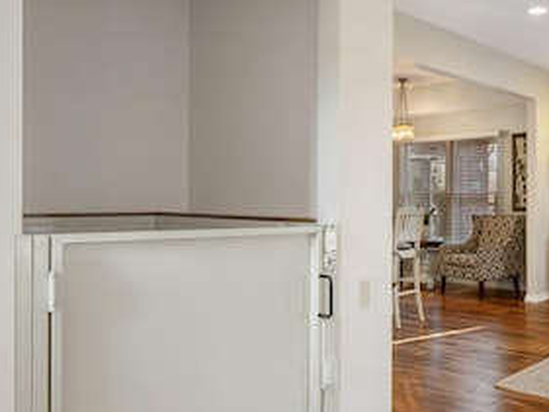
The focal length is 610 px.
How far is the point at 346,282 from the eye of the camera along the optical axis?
7.82ft

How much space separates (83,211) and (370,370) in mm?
1549

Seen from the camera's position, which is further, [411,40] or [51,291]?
[411,40]

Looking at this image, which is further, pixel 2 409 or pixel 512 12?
pixel 512 12

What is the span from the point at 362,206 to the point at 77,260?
1094 millimetres

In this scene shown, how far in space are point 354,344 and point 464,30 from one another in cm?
384

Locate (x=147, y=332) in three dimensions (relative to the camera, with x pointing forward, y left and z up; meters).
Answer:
(1.91, 0.35, -0.37)

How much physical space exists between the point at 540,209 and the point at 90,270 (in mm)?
5665

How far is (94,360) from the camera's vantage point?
5.97ft

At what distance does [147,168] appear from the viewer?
3.30 m

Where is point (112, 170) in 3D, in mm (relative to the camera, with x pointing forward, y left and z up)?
(3182, 742, 168)

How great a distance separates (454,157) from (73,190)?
570cm

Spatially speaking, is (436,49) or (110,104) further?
(436,49)

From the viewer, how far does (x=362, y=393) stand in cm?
244

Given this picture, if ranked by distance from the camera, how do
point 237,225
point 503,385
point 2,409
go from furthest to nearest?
1. point 503,385
2. point 237,225
3. point 2,409

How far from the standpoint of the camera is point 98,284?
182cm

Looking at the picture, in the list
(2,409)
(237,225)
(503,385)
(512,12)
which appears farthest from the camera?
(512,12)

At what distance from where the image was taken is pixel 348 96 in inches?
94.0

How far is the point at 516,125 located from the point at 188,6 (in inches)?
195

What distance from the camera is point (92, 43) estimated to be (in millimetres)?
3140

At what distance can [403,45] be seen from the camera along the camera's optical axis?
196 inches

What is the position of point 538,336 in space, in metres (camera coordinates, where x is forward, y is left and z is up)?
(4.68, -2.17, -1.09)

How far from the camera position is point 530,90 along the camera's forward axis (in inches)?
243
